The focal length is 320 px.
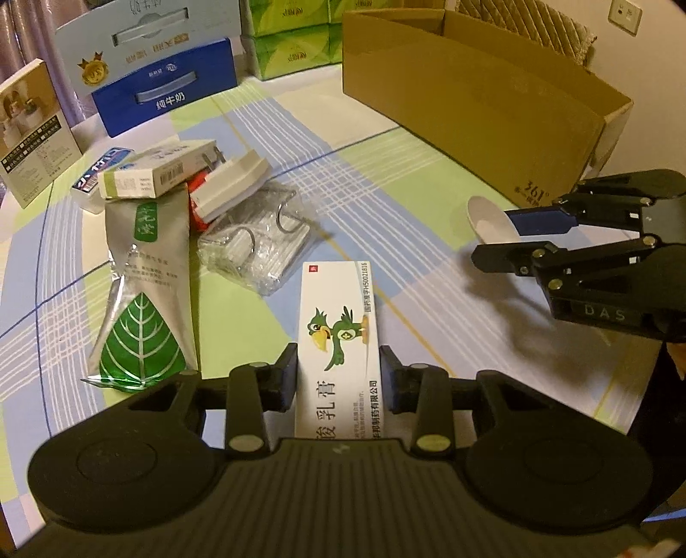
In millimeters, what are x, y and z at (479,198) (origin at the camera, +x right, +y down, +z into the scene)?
(89, -49, 188)

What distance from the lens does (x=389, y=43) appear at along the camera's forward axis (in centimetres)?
28.4

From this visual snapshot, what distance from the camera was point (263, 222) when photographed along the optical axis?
0.817ft

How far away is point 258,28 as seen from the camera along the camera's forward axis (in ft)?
1.20

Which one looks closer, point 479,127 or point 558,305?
point 558,305

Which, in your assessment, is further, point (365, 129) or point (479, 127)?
point (365, 129)

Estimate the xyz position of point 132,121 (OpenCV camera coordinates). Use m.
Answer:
(-0.319, -0.235, 0.371)

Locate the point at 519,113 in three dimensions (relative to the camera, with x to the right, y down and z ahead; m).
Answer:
(0.153, -0.138, 0.217)

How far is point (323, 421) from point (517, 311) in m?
0.17

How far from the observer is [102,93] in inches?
12.13

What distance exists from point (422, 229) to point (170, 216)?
0.677ft

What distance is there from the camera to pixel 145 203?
22.5 cm

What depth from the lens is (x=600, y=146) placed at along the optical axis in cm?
18.1

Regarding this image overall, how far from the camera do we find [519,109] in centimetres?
21.5

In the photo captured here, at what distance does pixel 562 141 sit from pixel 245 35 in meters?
0.47

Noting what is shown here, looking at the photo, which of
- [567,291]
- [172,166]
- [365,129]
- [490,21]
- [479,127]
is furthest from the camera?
[490,21]

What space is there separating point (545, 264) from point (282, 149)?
0.29m

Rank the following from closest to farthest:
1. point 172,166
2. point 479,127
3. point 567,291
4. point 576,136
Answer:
point 567,291 < point 576,136 < point 172,166 < point 479,127

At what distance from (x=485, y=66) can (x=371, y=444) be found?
0.29 metres

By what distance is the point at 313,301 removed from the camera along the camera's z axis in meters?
0.16

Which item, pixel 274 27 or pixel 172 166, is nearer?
pixel 172 166

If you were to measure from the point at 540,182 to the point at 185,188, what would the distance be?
12.66 inches

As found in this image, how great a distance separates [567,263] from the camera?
0.399ft
